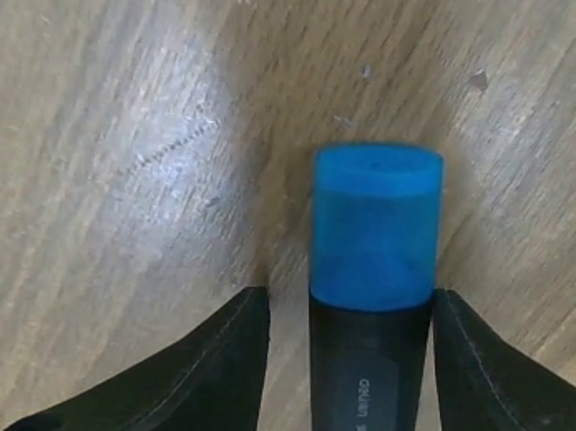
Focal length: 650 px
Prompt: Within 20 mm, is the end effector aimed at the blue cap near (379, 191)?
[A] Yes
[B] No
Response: [B] No

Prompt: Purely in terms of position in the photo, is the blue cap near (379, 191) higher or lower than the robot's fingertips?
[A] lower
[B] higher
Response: [B] higher

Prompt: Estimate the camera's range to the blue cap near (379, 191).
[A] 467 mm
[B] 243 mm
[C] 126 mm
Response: [C] 126 mm

